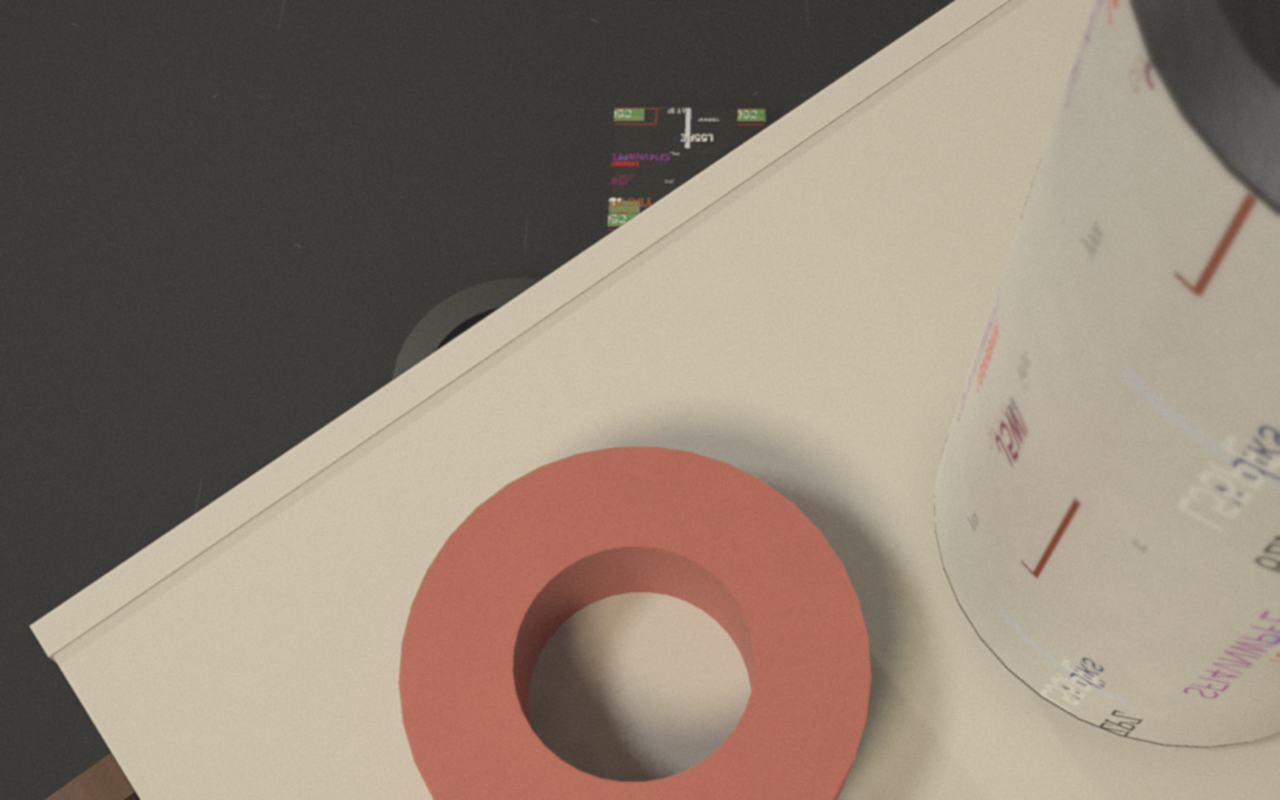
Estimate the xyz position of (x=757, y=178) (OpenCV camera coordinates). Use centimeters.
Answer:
(2.0, -3.8, 25.2)

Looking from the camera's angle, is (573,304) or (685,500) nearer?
(685,500)

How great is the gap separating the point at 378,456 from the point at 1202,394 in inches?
5.38

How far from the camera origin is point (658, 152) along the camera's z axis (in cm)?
69.0

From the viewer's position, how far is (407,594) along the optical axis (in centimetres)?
22.1

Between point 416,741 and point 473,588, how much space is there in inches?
0.85

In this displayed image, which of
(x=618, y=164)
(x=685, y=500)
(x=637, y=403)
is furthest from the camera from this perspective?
(x=618, y=164)

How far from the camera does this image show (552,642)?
21.7 cm

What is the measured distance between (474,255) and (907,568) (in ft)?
1.663

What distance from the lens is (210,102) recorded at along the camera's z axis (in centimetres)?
75.1

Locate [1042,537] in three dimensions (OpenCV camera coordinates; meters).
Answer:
(0.047, 0.016, 0.173)

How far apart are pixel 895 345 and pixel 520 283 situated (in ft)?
1.455

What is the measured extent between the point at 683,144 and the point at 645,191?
0.031 metres

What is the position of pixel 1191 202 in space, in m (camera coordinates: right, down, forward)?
(0.043, -0.015, 0.115)

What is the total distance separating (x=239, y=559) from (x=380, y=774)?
0.040 meters

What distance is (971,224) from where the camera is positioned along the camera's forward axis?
0.246 m

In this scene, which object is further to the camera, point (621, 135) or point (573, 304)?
point (621, 135)

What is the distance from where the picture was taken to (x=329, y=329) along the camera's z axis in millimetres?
689

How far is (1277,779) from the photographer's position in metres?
0.204

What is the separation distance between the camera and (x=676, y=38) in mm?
757

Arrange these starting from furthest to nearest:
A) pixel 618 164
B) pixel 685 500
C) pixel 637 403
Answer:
pixel 618 164
pixel 637 403
pixel 685 500

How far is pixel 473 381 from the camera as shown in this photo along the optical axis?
23.7 centimetres

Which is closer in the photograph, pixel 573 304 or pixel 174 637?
pixel 174 637
